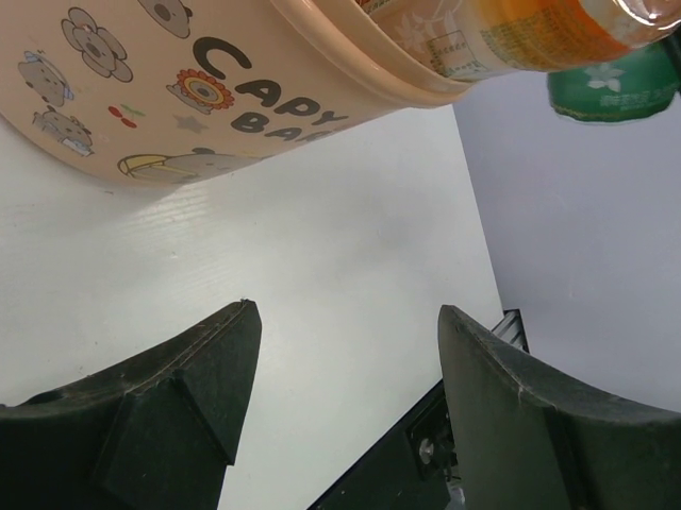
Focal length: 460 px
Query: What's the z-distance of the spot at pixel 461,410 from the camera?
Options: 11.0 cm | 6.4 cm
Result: 11.0 cm
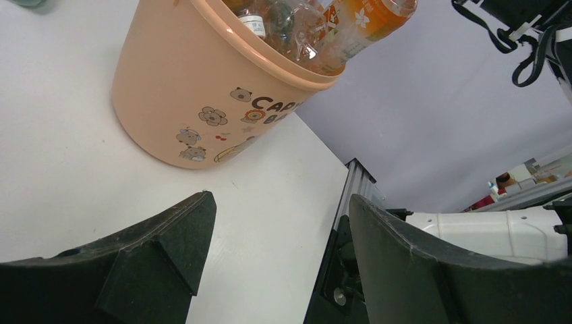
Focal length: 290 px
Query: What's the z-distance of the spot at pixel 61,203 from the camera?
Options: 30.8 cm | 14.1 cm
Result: 30.8 cm
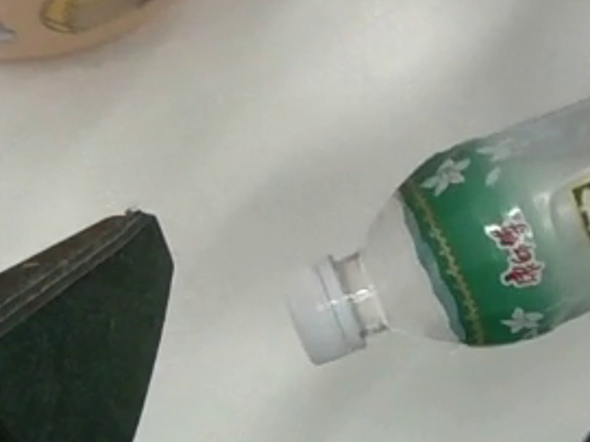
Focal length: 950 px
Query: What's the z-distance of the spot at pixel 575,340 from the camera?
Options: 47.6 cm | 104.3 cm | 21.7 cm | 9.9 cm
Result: 47.6 cm
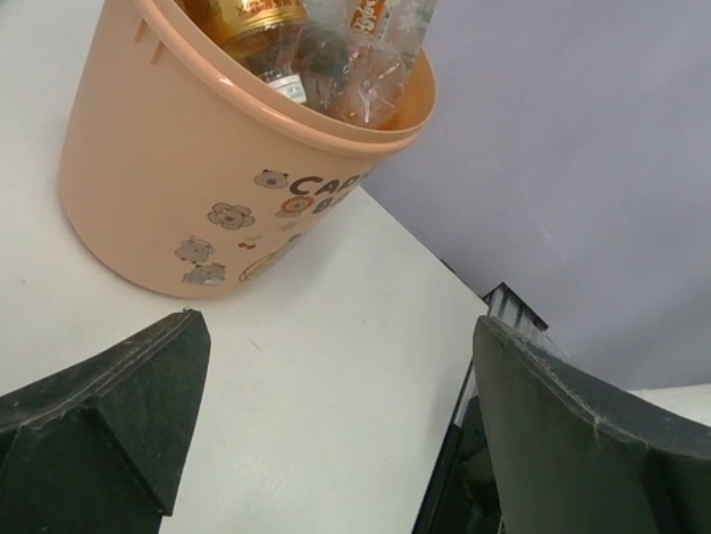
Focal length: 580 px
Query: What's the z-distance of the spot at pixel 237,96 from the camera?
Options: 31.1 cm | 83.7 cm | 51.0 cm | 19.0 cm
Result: 31.1 cm
